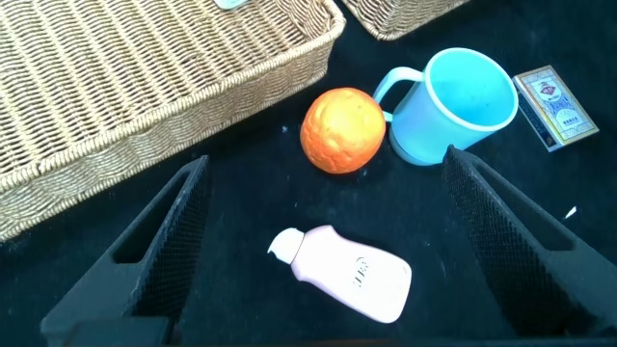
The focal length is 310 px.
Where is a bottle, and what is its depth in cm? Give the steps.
Location: (362, 275)
Opposite edges: (278, 234), (406, 299)
Apparent size = sqrt((406 - 278)^2 + (299 - 234)^2) = 144 px
Physical size: about 11.4 cm
Distance from the camera = focal length * physical size / apparent size = 310 * 11.4 / 144 = 24.5 cm
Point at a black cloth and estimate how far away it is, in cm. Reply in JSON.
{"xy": [384, 203], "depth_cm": 30.3}
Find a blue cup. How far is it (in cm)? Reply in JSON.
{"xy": [461, 93], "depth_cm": 29.2}
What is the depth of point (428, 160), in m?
0.297
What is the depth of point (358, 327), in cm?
25.9
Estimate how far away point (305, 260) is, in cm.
24.5
